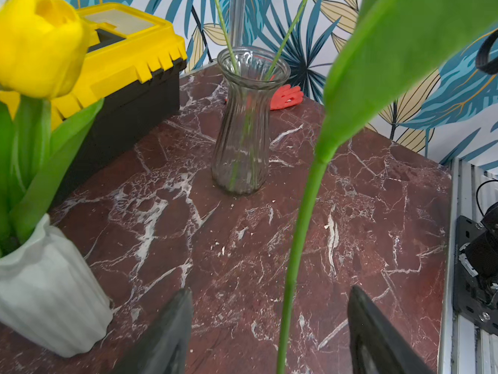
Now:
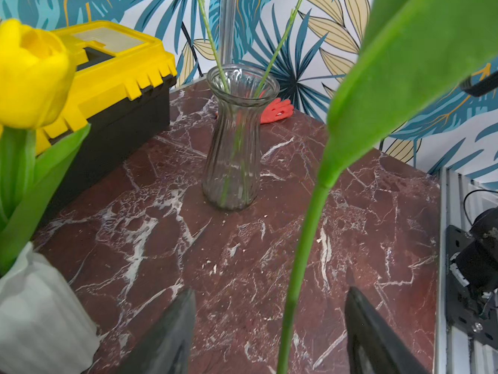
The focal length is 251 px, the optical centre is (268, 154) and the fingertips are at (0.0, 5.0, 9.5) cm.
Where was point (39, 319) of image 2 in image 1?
[56, 288]
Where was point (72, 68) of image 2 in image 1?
[87, 40]
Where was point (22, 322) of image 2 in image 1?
[41, 289]
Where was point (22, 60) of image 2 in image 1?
[38, 27]
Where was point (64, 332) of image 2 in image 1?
[80, 304]
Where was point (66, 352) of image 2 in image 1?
[82, 322]
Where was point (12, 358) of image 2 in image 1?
[33, 325]
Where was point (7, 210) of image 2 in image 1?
[25, 182]
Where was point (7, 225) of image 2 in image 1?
[25, 195]
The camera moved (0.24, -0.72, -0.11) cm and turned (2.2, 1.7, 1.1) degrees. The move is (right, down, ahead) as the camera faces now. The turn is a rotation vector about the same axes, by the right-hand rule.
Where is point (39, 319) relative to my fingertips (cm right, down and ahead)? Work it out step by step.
Same point in image 1: (56, 288)
Lens distortion: small, but non-square pixels can throw off triangulation
Depth ≈ 18.6 cm
Right of the camera ≈ -17.0 cm
Down from the camera ≈ 11.4 cm
Offset = (right, down, depth) - fingertips = (-17.0, 11.4, 18.6) - (0.0, 5.0, 9.5) = (-17.0, 6.4, 9.1) cm
Is that point where the fingertips would close? no
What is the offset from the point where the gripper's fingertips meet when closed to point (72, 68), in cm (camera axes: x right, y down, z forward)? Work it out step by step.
Same point in image 1: (87, 40)
Lens distortion: small
Without the rotation = (87, 40) rotated by (-2.2, -1.7, -1.1) degrees = (76, 53)
Parallax in y = 53 - 68 = -15 px
Pixels from centre = 53 - 154 = -101 px
Depth = (focal length × move down - pixels from centre × move ahead) / parallax = (251 × (-0.72) - (-101) × (-0.11)) / (-15) = (-180.72 - 11.11) / (-15) = -191.83 / (-15) = 12.8 cm
Right of the camera ≈ -10.0 cm
Down from the camera ≈ -4.1 cm
Offset = (right, down, depth) - fingertips = (-10.0, -4.1, 12.8) - (0.0, 5.0, 9.5) = (-10.0, -9.1, 3.3) cm
Is that point where the fingertips would close? no
